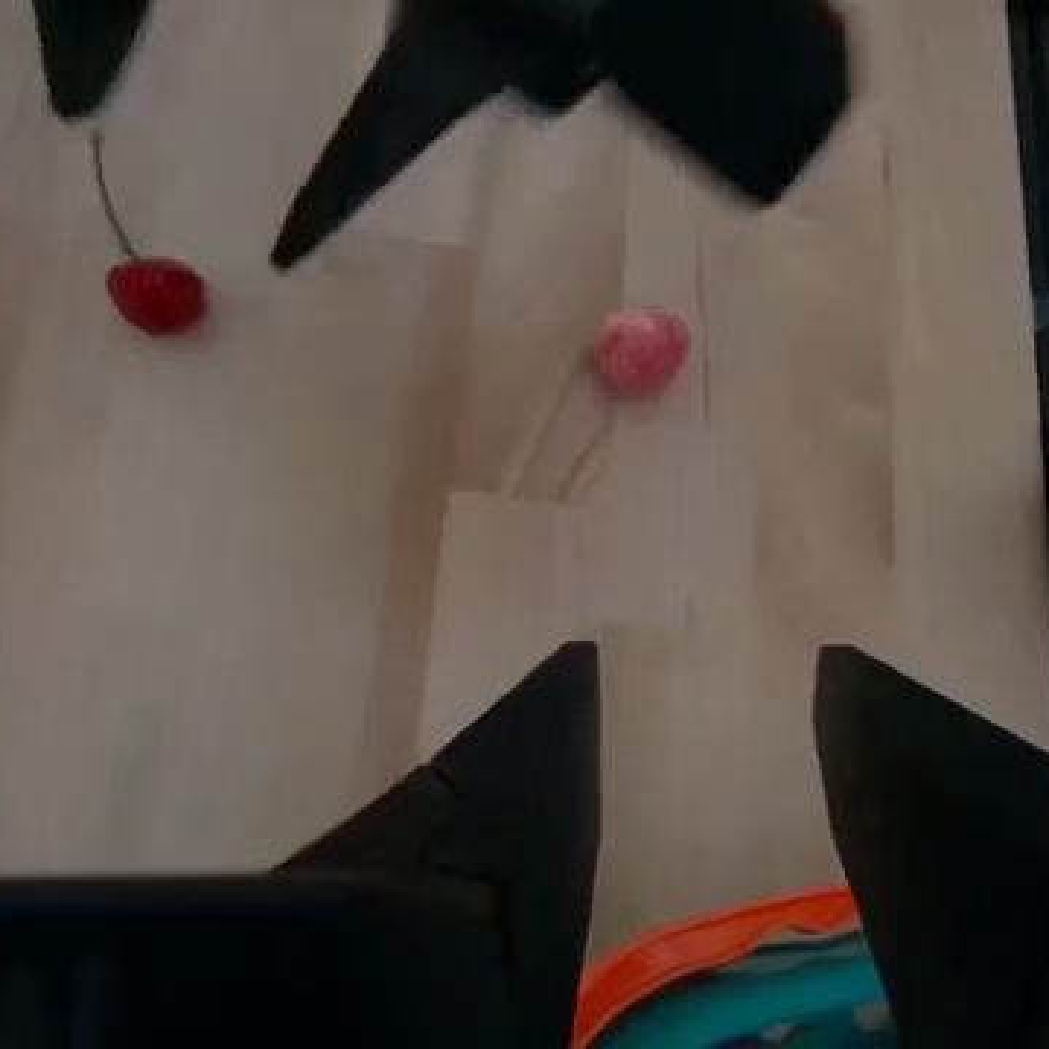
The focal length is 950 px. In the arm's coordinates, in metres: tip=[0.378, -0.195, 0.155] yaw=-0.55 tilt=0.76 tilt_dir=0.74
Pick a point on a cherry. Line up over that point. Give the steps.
Cherry: at (155, 292)
Where the gripper would land: (519, 815)
Offset right in the picture ≈ -0.107 m
Offset up in the picture ≈ 0.133 m
Picture right, in the arm's axes = (cos(yaw), sin(yaw)) = (cos(-0.55), sin(-0.55)) = (0.853, -0.523)
Picture up, in the arm's axes = (-sin(yaw), cos(yaw)) = (0.523, 0.853)
Move = offset right · picture right + offset up · picture up = -0.107 · (0.853, -0.523) + 0.133 · (0.523, 0.853) = (-0.022, 0.169) m
New position = tip + move = (0.378, -0.195) + (-0.022, 0.169) = (0.356, -0.026) m
Distance to move = √((-0.022)² + 0.169²) = 0.170 m
Lined up before moving (within 0.02 m)? 0.170 ≥ 0.02, so no
